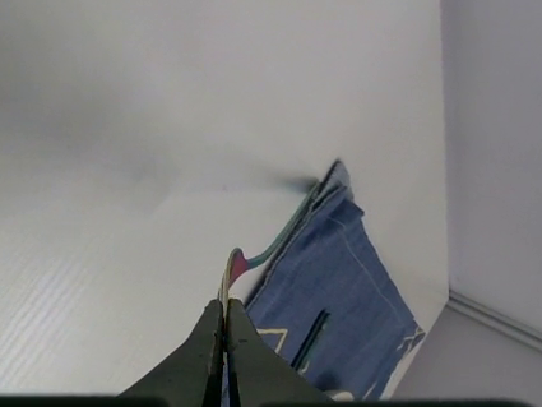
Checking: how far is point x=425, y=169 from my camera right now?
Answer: Around 51.5 centimeters.
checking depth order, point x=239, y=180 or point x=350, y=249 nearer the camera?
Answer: Point x=239, y=180.
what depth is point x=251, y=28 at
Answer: Around 23.0 centimeters.
